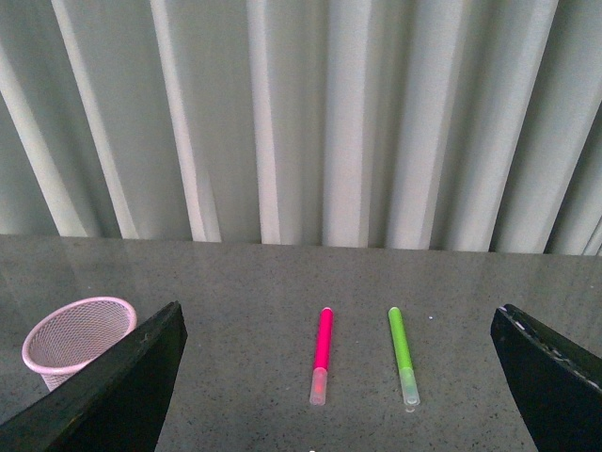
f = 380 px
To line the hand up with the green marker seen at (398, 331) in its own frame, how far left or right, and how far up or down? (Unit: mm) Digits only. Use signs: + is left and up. (-108, -261)
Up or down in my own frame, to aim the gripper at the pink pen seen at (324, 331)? down
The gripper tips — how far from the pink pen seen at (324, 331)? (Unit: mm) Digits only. 364
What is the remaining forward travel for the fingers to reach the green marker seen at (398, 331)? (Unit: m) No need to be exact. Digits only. 0.25
